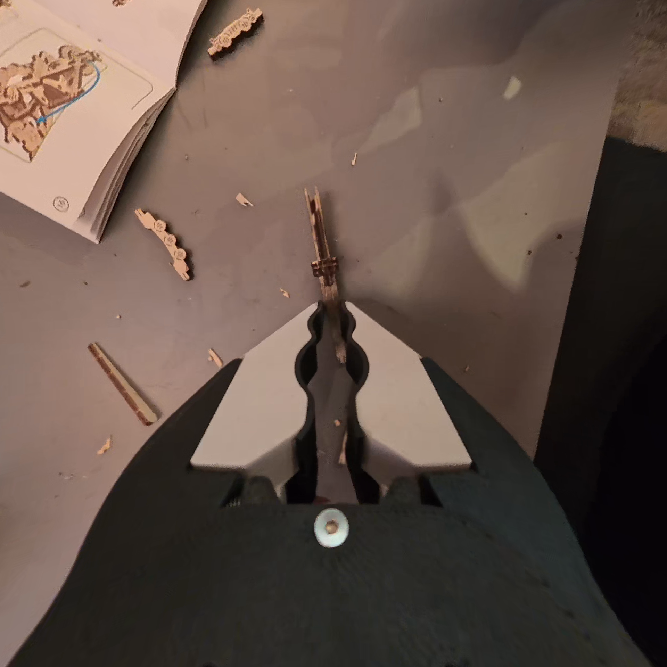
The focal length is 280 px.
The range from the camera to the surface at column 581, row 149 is 153 mm.
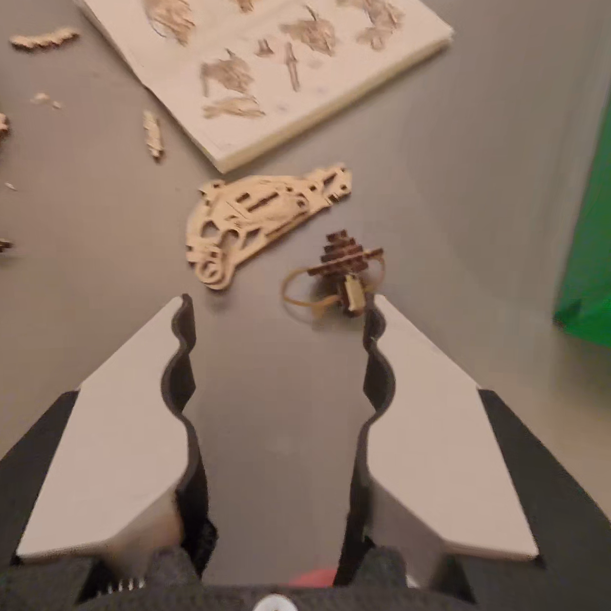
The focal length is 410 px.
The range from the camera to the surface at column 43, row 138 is 237 mm.
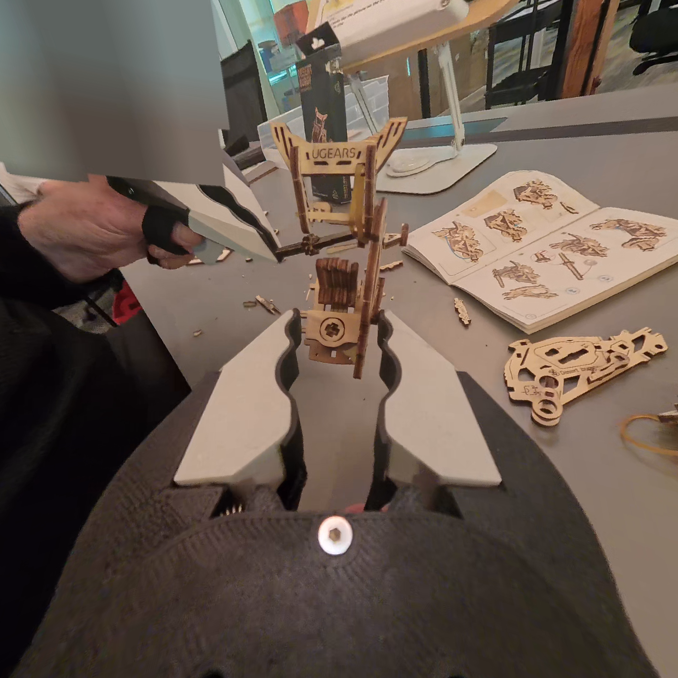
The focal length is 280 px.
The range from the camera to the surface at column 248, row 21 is 3891 mm.
